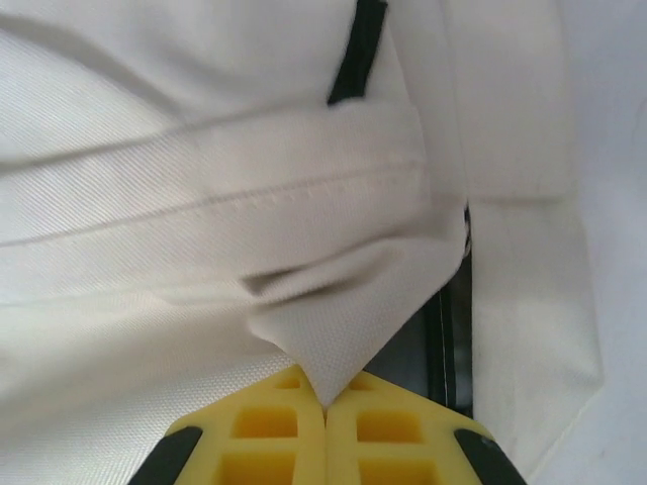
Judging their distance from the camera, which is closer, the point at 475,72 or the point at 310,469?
the point at 310,469

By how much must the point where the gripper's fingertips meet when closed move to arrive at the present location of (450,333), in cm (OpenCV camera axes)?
(5.4, 0.5, 7.5)

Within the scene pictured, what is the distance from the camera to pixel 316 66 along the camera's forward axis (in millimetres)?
165

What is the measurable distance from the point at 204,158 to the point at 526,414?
0.579ft

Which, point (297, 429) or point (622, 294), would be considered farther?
point (622, 294)

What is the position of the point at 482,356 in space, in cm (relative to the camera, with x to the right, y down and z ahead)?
(7.0, 5.0, 17.2)

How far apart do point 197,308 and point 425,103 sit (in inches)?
5.10

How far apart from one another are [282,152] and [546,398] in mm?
160

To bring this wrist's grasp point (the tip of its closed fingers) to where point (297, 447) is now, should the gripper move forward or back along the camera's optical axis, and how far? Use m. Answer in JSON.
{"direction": "back", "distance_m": 0.034}

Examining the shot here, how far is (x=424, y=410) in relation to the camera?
6.9cm

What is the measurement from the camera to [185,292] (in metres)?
0.15

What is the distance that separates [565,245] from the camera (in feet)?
0.61

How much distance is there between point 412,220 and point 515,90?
94mm

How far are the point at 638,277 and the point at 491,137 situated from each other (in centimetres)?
9.6

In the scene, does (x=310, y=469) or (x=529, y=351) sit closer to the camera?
(x=310, y=469)

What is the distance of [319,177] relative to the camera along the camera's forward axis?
0.15m

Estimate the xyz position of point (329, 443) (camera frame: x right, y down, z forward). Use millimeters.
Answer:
(1, 31, 61)

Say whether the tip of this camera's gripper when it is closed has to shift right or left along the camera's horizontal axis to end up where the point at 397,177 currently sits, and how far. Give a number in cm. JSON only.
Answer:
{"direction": "right", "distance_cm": 2.8}

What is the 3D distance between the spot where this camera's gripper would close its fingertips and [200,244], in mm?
76

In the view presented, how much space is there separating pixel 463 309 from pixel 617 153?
11.0 cm

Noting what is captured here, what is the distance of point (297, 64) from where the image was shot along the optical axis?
0.16 m

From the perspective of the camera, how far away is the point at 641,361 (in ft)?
0.61

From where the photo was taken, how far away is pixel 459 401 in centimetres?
16.8

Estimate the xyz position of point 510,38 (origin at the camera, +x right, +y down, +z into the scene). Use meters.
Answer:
(0.092, -0.099, 0.191)

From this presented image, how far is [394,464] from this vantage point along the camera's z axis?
0.194 feet
